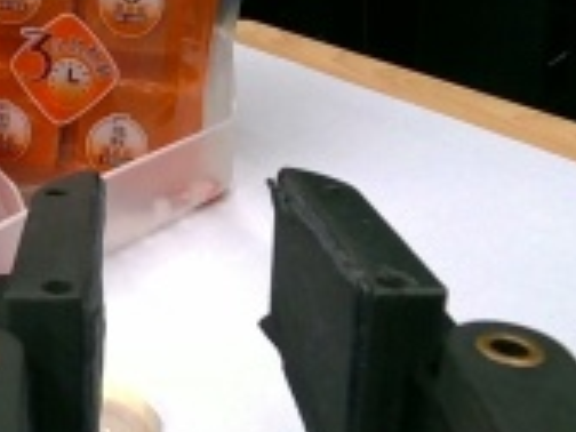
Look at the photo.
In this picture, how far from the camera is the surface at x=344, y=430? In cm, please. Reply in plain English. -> About 8.2 centimetres from the camera.
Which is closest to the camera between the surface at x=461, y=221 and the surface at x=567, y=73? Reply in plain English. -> The surface at x=461, y=221 is nearer the lens.
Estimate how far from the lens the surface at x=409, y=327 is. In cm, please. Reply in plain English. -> The surface at x=409, y=327 sits about 7.8 centimetres away.
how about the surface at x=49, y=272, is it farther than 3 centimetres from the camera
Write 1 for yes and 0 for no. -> 1
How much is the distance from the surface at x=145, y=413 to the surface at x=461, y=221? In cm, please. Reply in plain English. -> About 20.0 centimetres.
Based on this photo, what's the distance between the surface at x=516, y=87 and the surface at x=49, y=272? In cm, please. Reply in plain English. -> About 176.9 centimetres.
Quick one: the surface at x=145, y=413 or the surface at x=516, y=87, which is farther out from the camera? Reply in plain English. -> The surface at x=516, y=87 is the farther one.
